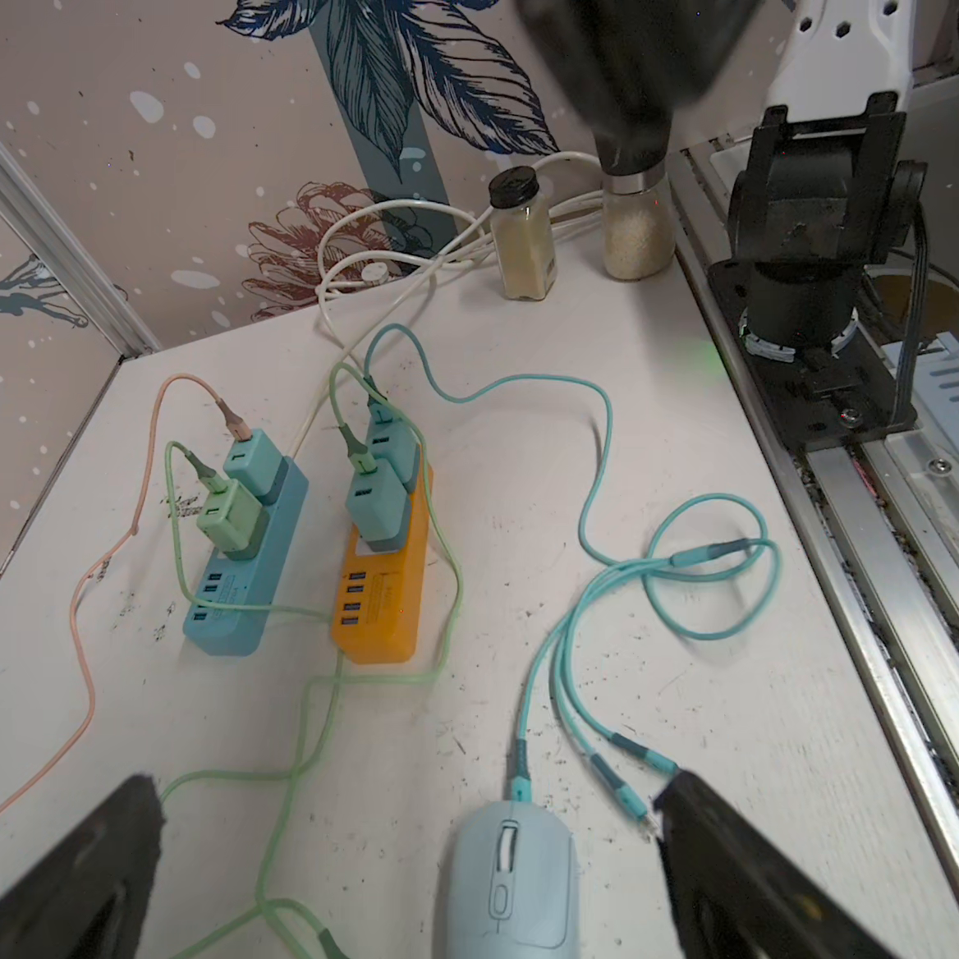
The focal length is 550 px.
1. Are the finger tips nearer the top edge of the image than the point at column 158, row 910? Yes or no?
yes
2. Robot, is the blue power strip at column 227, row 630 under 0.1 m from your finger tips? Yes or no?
no
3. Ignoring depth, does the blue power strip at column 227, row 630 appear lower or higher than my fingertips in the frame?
higher
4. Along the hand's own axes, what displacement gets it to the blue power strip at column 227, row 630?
left by 0.128 m; down by 0.179 m; forward by 0.245 m
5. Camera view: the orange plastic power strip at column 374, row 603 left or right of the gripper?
left
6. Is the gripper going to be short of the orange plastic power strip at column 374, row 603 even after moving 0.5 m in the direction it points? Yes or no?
no
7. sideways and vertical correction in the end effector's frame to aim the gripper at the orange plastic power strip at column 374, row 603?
left by 0.021 m; down by 0.143 m
